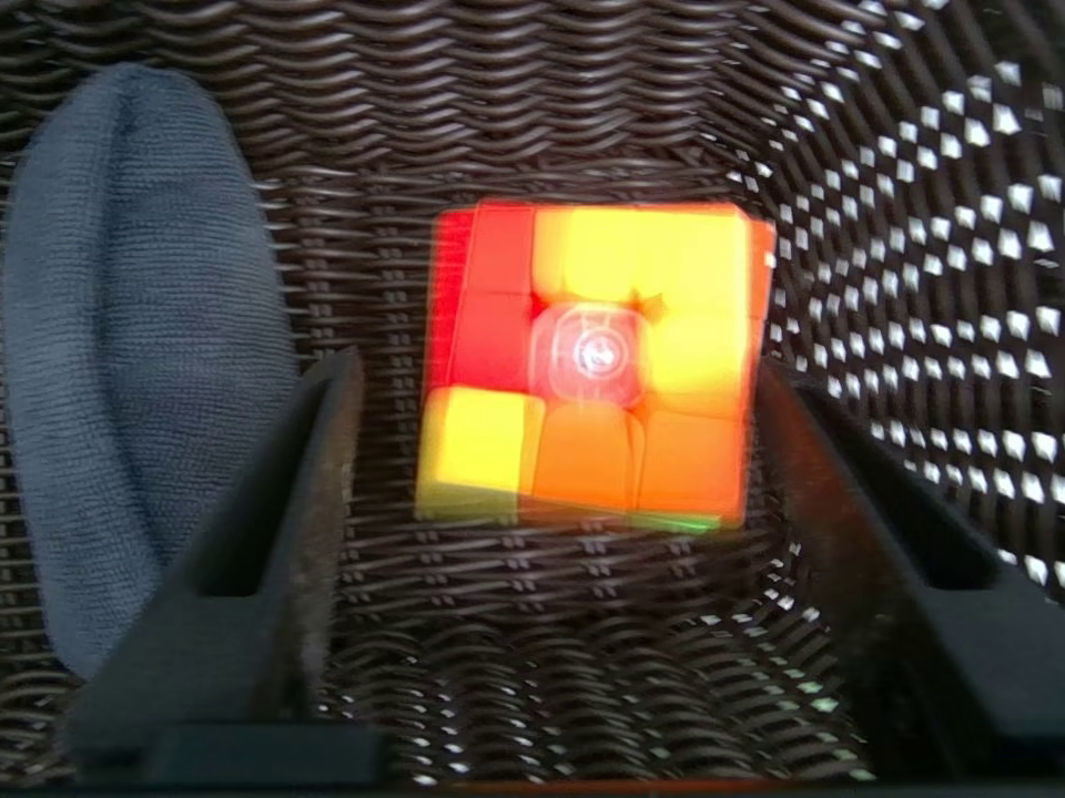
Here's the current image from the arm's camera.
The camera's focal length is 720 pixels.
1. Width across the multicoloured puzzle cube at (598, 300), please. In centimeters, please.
6.2 centimeters.
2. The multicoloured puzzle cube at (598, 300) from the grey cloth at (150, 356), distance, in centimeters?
8.6 centimeters.
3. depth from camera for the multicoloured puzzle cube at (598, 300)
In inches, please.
5.3 inches.
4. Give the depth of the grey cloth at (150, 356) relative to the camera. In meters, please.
0.135 meters.
